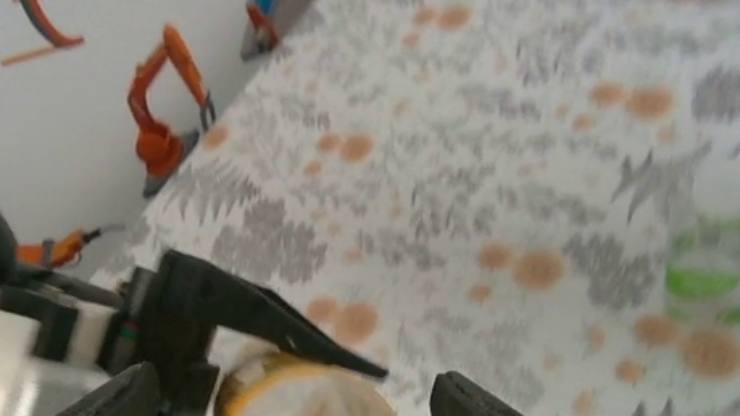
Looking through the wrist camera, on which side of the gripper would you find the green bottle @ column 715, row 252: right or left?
right
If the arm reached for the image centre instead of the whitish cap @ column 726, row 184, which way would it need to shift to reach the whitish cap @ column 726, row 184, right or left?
right
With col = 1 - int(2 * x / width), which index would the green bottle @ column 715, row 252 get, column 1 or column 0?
column 0
